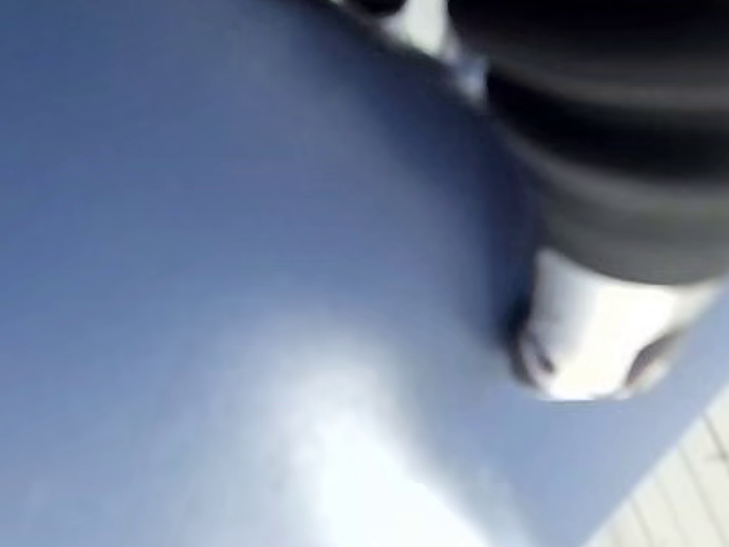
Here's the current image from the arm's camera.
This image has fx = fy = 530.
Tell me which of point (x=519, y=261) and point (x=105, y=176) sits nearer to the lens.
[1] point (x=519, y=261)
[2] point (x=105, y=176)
2
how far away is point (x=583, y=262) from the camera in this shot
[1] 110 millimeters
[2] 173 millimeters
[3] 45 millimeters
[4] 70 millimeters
4
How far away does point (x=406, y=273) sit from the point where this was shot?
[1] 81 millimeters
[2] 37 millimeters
1
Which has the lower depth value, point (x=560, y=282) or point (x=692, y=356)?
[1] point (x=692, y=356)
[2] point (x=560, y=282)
2
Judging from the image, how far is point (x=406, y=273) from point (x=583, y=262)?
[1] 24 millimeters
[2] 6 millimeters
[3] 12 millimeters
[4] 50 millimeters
1
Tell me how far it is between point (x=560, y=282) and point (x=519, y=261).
15 millimeters.
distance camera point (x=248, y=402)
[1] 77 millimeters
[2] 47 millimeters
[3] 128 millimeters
1
